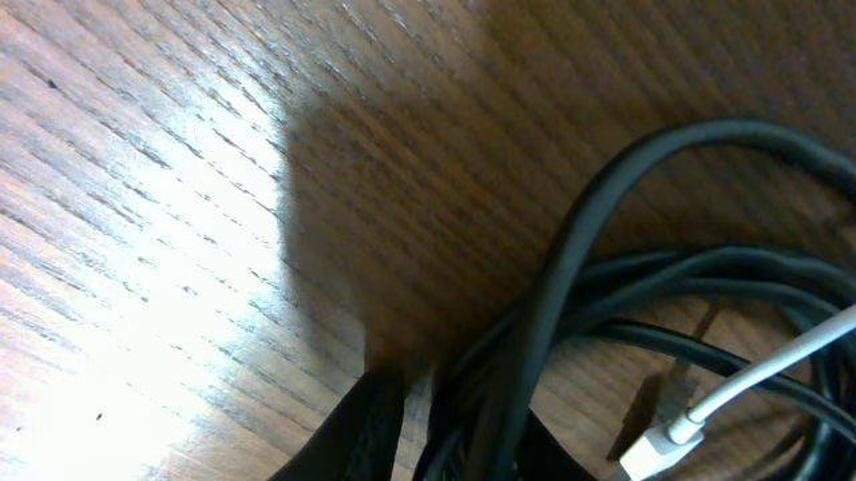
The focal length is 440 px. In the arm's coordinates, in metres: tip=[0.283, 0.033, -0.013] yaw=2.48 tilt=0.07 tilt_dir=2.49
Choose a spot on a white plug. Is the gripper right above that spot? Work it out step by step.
White plug: pixel (664, 441)
Where the gripper would land: (427, 394)
Offset right in the image ≈ 0.053 m
Offset up in the image ≈ -0.012 m
Image right, in the arm's axes = (cos(yaw), sin(yaw)) = (cos(2.48), sin(2.48)) = (-0.789, 0.614)
Image up, in the arm's axes = (-sin(yaw), cos(yaw)) = (-0.614, -0.789)
Move = offset right * image right + offset up * image up = 0.053 * (-0.789, 0.614) + (-0.012) * (-0.614, -0.789) = (-0.034, 0.042) m
Target = tip + move = (0.283, 0.033) + (-0.034, 0.042) = (0.249, 0.075) m
Distance to move = sqrt((-0.034)^2 + 0.042^2) = 0.054 m
Lined up (within 0.02 m)? 0.054 >= 0.02, so no
